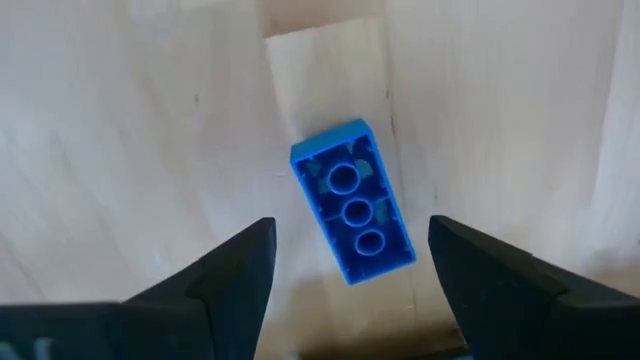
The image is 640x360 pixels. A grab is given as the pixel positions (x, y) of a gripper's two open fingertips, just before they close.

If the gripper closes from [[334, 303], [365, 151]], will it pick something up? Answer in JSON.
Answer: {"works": false, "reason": "finger_hits_object"}

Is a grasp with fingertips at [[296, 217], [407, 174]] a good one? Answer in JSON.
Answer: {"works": true}

